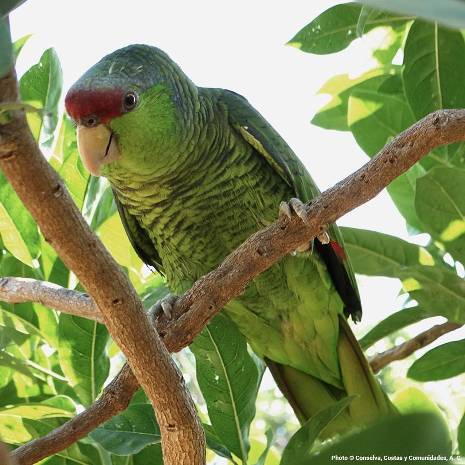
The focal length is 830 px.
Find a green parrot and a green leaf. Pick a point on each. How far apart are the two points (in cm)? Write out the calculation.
Green parrot: pixel (213, 209), depth ≈ 57.7 cm
Green leaf: pixel (227, 382), depth ≈ 54.1 cm
Difference in the image plane ≈ 11.5 cm
Depth difference = 57.7 - 54.1 = 3.6 cm
Distance = √(difference in the image plane² + depth difference²) = √(11.5² + 3.6²) = 12.1 cm
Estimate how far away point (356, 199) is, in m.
0.466
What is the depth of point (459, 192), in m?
0.534
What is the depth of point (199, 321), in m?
0.498
